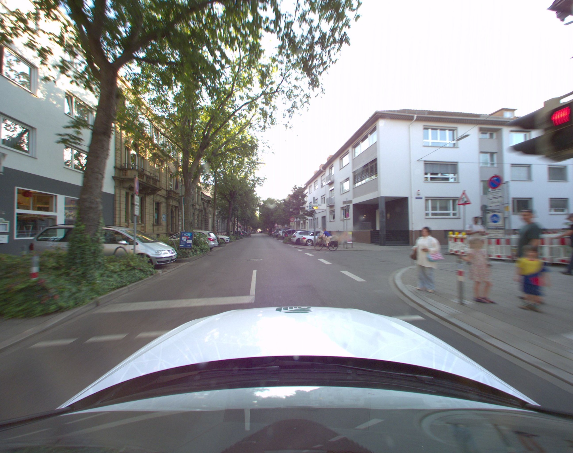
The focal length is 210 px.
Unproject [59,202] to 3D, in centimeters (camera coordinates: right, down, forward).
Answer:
(-1175, -115, 1091)

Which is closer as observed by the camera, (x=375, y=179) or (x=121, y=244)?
(x=121, y=244)

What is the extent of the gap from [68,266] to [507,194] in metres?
28.9

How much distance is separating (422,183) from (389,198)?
9.22ft

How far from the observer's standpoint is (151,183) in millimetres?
17989

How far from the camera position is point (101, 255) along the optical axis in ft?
17.7

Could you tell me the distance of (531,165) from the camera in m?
19.6

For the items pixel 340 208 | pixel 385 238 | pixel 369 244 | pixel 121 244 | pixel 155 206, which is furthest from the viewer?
pixel 340 208

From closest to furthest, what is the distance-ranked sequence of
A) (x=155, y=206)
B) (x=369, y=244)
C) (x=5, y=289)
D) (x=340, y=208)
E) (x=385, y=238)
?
(x=5, y=289) < (x=385, y=238) < (x=369, y=244) < (x=155, y=206) < (x=340, y=208)

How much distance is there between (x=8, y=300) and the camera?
3.86 meters

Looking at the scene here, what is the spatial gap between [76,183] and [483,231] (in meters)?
19.6

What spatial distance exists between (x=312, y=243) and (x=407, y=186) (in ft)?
30.8

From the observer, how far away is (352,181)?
22.9 metres

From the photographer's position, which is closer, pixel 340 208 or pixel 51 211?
pixel 51 211

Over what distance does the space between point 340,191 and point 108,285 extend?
956 inches

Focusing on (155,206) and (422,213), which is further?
(155,206)

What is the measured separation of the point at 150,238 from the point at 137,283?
393 centimetres

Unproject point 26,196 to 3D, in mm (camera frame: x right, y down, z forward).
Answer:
(-11988, -1275, 9741)

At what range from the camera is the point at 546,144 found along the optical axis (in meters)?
2.65

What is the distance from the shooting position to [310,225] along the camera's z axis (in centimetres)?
4277

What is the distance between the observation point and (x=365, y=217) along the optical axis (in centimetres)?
2300

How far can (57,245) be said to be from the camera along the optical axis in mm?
7653

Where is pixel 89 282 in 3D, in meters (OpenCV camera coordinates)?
(-4.64, 1.31, 4.95)
